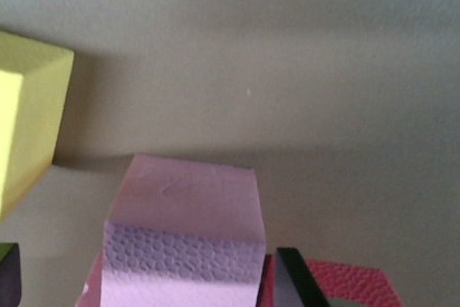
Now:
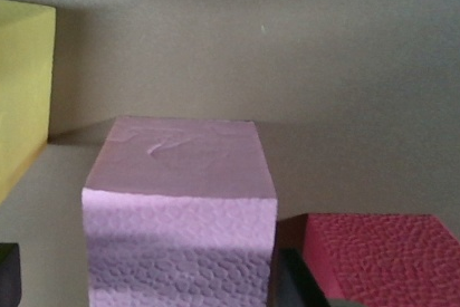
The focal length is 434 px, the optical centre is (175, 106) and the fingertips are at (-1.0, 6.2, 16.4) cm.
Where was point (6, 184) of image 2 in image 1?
[13, 198]
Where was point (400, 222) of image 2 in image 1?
[350, 273]
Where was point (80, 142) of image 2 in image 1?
[81, 167]
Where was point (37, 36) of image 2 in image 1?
[56, 77]
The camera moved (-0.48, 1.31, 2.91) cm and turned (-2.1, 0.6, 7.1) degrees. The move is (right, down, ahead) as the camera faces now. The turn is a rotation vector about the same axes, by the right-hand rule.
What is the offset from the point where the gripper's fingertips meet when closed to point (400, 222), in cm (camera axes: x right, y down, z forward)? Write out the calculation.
Match in image 1: (350, 273)
Lens distortion: small
Without the rotation = (350, 273) rotated by (2.1, -0.6, -7.1) degrees = (361, 232)
Parallax in x = 361 − 400 = -39 px
Pixels from centre = 361 − 175 = 186 px
Depth = (focal length × move right − pixels from centre × move ahead) ÷ parallax = (434 × (-0.48) − 186 × 2.91) ÷ (-39) = (-208.32 − 541.26) ÷ (-39) = -749.58 ÷ (-39) = 19.2 cm
Right of the camera = (x − centre x) × depth ÷ focal length = (400 − 175) × 19.2 ÷ 434 = 10.0 cm
Down from the camera = (y − centre y) × depth ÷ focal length = (222 − 106) × 19.2 ÷ 434 = 5.1 cm
Offset = (right, down, depth) − fingertips = (10.0, 5.1, 19.2) − (-1.0, 6.2, 16.4) = (11.0, -1.1, 2.8) cm
Between the fingers? no
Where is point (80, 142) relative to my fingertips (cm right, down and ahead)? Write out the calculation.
Match in image 1: (81, 167)
Lens distortion: small
Without the rotation = (81, 167) rotated by (2.1, -0.6, -7.1) degrees = (84, 162)
Parallax in y = 162 − 142 = 20 px
Pixels from centre = 162 − 106 = 56 px
Depth = (focal length × move down − pixels from centre × move ahead) ÷ parallax = (434 × 1.31 − 56 × 2.91) ÷ 20 = (568.54 − 162.96) ÷ 20 = 405.58 ÷ 20 = 20.3 cm
Right of the camera = (x − centre x) × depth ÷ focal length = (80 − 175) × 20.3 ÷ 434 = -4.4 cm
Down from the camera = (y − centre y) × depth ÷ focal length = (142 − 106) × 20.3 ÷ 434 = 1.7 cm
Offset = (right, down, depth) − fingertips = (-4.4, 1.7, 20.3) − (-1.0, 6.2, 16.4) = (-3.4, -4.5, 3.9) cm
Between the fingers? no
